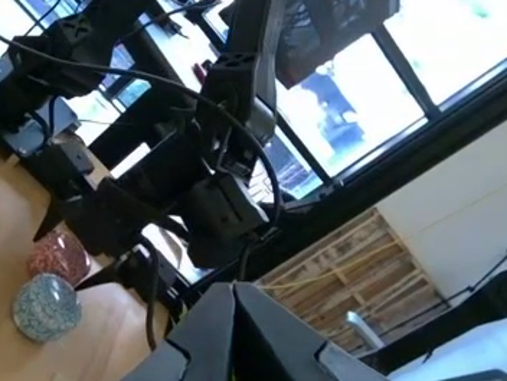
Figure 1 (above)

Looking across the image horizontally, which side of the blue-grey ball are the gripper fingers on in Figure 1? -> right
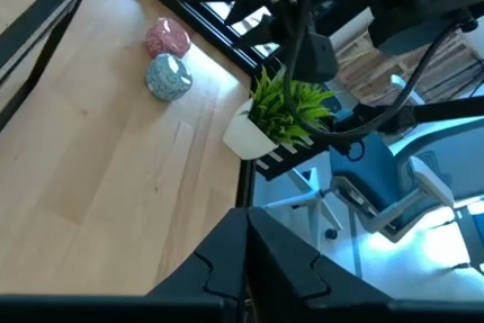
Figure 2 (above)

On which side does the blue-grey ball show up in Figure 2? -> left
